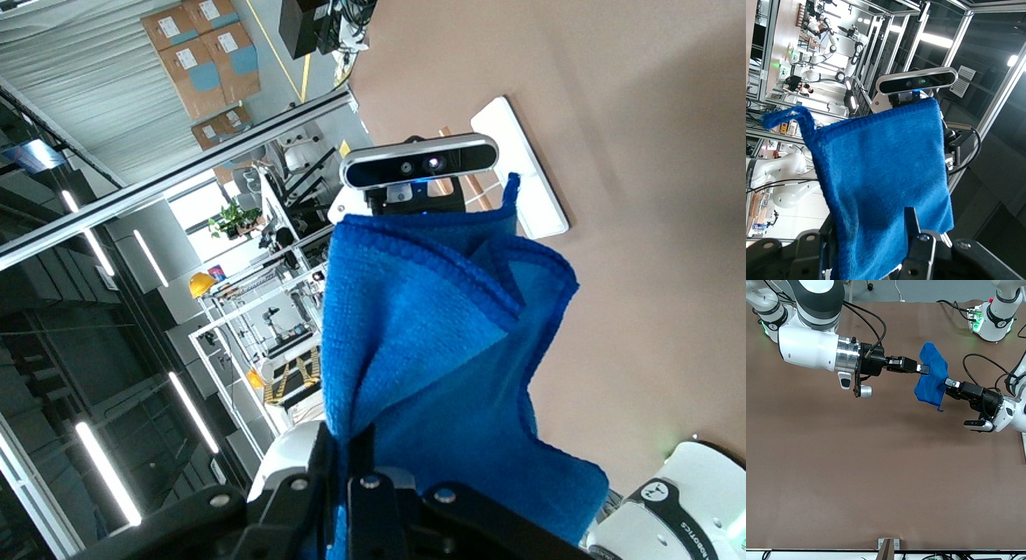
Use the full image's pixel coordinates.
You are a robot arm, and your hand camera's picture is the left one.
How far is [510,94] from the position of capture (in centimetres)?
68.2

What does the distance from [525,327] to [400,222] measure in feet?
0.207

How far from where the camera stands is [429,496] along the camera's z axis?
0.109 meters

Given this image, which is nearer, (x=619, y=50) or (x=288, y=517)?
(x=288, y=517)

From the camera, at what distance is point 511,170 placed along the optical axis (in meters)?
0.752

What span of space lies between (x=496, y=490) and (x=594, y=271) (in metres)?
0.639

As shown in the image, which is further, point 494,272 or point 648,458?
point 648,458

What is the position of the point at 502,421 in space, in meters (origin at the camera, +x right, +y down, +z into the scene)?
(0.047, 0.051, 0.166)

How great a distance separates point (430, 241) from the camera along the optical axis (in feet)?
0.447

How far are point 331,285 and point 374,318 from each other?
17 mm

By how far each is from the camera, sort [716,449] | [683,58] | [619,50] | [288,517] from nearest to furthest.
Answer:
[288,517] → [683,58] → [619,50] → [716,449]

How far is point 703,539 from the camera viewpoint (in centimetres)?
60.4

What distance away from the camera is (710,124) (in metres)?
0.451

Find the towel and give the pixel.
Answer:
(443, 350)

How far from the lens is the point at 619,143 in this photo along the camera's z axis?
55.4cm

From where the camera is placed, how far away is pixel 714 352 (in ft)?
1.912

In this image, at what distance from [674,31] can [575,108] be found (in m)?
0.155

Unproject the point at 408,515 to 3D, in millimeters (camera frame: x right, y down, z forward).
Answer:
(8, 57, 110)
